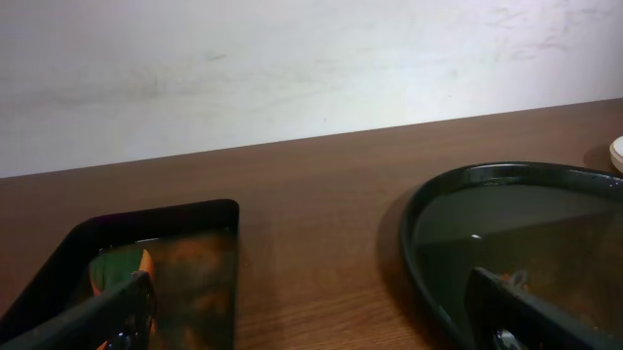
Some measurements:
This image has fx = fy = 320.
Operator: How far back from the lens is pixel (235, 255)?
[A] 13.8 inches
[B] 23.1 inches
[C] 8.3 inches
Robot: [A]
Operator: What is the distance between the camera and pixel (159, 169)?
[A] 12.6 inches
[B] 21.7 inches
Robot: [B]
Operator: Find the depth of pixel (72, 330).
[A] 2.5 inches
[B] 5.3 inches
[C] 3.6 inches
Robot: [A]
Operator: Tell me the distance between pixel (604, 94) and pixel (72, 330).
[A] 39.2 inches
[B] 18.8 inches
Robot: [A]
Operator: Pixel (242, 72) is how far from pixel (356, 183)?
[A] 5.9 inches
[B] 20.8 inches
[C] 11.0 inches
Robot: [C]
